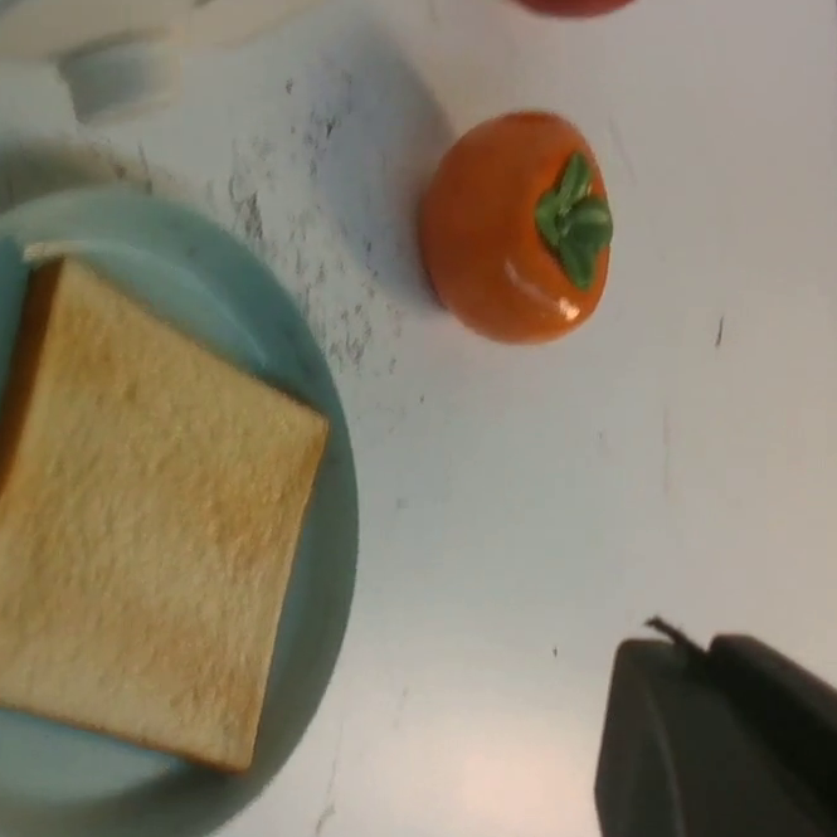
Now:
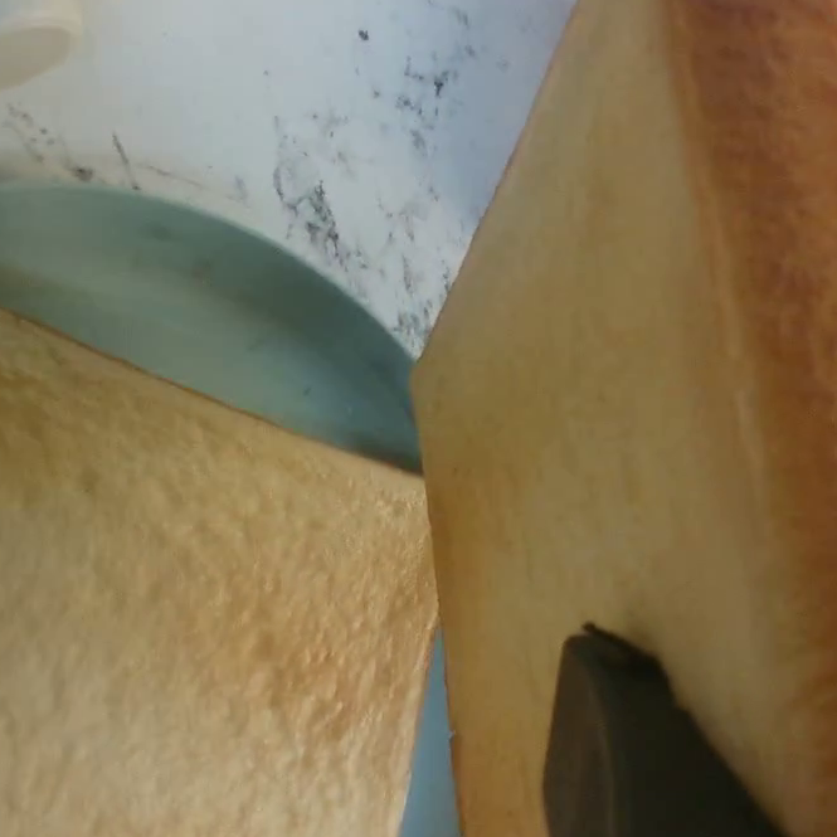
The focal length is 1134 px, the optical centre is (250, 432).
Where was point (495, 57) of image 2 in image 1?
[368, 111]
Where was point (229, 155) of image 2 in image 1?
[204, 167]
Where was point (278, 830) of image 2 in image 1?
[214, 618]
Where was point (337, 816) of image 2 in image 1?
[245, 613]
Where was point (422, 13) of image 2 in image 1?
[327, 72]
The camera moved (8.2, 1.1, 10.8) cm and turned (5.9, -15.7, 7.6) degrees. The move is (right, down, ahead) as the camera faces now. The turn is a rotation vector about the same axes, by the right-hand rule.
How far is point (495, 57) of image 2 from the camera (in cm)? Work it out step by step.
Same point in image 1: (368, 111)
Lens distortion: small
With the camera's turn undone = (368, 111) rotated by (-5.9, 15.7, -7.6) degrees = (653, 184)
Shift in x = 653 - 495 = 158 px
Pixels from centre = 653 - 250 = 403 px
Depth = (focal length × move right - pixels from centre × move ahead) / shift = (1134 × 8.2 - 403 × 10.8) / 158 = (9298.8 - 4352.4) / 158 = 4946.4 / 158 = 31.3 cm
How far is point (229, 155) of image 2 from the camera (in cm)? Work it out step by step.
Same point in image 1: (204, 167)
Lens distortion: small
With the camera's turn undone = (204, 167) rotated by (-5.9, 15.7, -7.6) degrees = (489, 271)
Shift in x = 489 - 229 = 260 px
Pixels from centre = 489 - 250 = 239 px
Depth = (focal length × move right - pixels from centre × move ahead) / shift = (1134 × 8.2 - 239 × 10.8) / 260 = (9298.8 - 2581.2) / 260 = 6717.6 / 260 = 25.8 cm
